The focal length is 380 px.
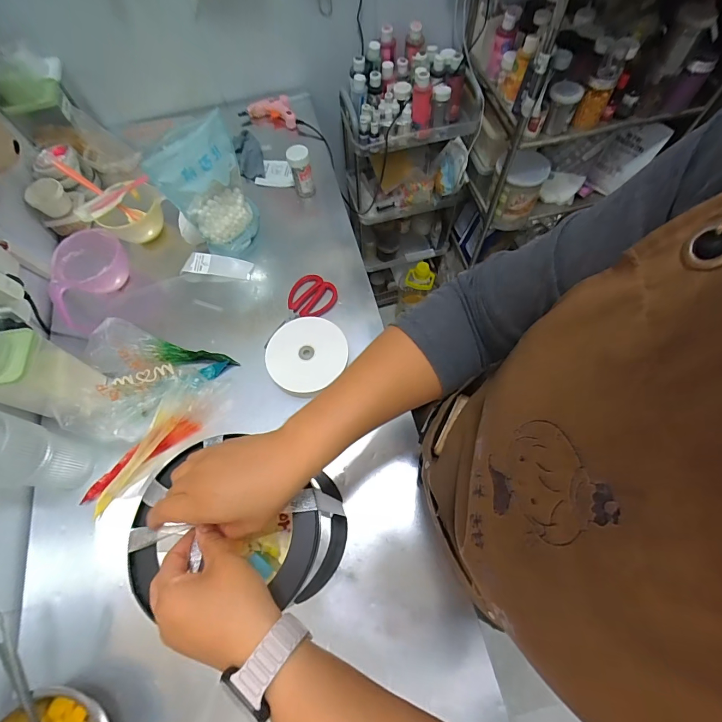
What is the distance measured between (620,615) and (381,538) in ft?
1.27

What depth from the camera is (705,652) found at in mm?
150

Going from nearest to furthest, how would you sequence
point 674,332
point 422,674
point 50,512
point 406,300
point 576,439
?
1. point 674,332
2. point 576,439
3. point 422,674
4. point 50,512
5. point 406,300

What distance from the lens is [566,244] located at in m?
0.27

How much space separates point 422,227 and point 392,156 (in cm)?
40.7

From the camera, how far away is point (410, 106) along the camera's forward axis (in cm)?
95.3

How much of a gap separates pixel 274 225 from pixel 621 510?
1.16 meters

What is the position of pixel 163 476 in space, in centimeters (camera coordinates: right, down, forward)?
(-19.7, 11.5, 37.5)

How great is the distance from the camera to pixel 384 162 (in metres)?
1.03

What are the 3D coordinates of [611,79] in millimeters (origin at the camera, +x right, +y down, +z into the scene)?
(534, -600, 802)

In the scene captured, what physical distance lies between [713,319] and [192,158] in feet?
2.24

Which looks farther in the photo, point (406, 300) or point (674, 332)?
point (406, 300)

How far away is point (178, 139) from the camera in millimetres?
594

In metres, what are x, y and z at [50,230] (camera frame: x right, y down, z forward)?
(-0.655, -0.276, 0.795)

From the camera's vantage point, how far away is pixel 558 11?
0.64 meters

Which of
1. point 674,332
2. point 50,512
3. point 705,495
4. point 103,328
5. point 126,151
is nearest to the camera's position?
point 705,495

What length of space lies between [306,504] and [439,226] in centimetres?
122.0

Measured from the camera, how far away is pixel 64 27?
0.83 meters

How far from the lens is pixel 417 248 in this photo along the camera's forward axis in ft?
4.59

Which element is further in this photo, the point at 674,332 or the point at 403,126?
the point at 403,126

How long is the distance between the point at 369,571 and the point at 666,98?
1190 mm

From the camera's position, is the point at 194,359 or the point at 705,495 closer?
the point at 705,495

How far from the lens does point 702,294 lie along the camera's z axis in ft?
0.57
